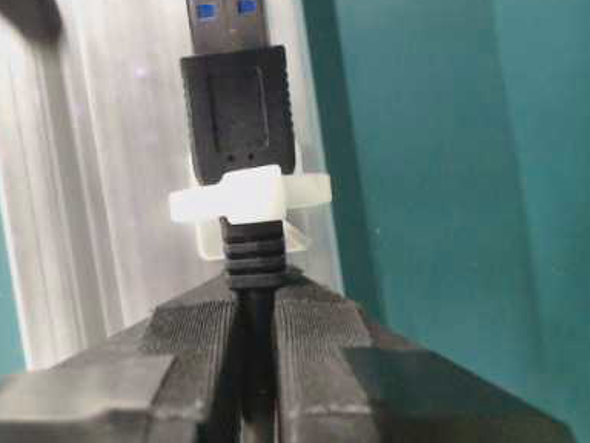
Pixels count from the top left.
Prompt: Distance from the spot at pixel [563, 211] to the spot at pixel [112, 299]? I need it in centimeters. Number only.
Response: 9.8

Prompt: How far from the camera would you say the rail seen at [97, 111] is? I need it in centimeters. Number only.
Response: 19.2

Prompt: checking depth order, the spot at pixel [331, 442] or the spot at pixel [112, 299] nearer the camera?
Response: spot at pixel [331, 442]

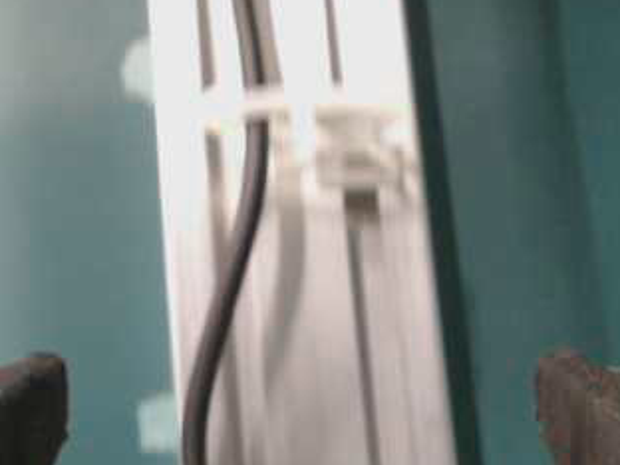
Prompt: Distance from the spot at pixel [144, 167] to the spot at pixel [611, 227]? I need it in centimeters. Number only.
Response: 11.8

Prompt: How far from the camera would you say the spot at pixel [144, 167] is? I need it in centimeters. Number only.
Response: 32.7

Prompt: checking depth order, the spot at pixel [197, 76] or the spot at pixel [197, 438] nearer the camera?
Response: spot at pixel [197, 438]

